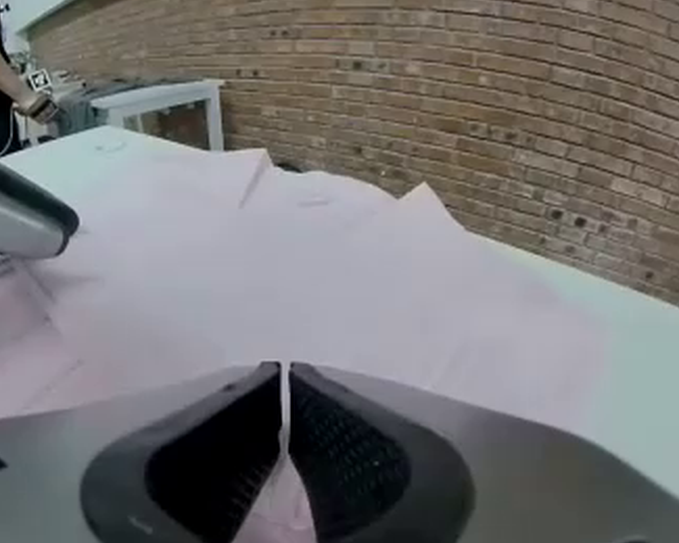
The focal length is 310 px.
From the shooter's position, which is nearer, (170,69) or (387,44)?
(387,44)

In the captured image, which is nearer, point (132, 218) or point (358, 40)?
point (132, 218)

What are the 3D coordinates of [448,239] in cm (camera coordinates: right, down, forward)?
(8.6, -2.4, 24.9)

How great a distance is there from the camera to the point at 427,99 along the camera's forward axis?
3.422 ft

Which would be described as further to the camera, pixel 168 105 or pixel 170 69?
pixel 170 69

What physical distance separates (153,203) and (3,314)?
0.169 metres

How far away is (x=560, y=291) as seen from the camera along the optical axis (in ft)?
0.721

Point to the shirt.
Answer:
(299,260)

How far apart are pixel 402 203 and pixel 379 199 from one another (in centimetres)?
3.8

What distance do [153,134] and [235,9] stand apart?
1053 mm

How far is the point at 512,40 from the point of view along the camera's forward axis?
81.5cm

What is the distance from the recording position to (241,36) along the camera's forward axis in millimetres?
1150

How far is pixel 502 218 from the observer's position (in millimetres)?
1187

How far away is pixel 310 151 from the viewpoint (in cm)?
136.5

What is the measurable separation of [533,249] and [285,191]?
121.2cm

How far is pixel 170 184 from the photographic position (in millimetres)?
298

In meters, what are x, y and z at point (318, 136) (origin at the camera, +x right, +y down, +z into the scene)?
(-0.082, -0.593, 1.308)

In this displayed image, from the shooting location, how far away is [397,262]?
0.750 feet
